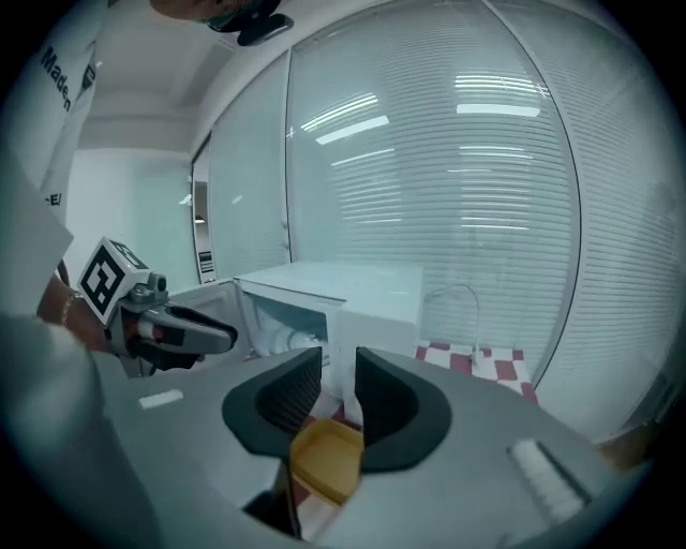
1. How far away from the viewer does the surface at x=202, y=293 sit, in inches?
Roughly 12.6 in.
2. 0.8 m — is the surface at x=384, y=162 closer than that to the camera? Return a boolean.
True
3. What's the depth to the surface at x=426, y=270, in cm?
Roughly 48.5 cm.
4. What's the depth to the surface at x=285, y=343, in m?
Roughly 0.456 m.
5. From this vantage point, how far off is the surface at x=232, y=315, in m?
Roughly 0.388 m.
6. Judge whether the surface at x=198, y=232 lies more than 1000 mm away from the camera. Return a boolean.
True
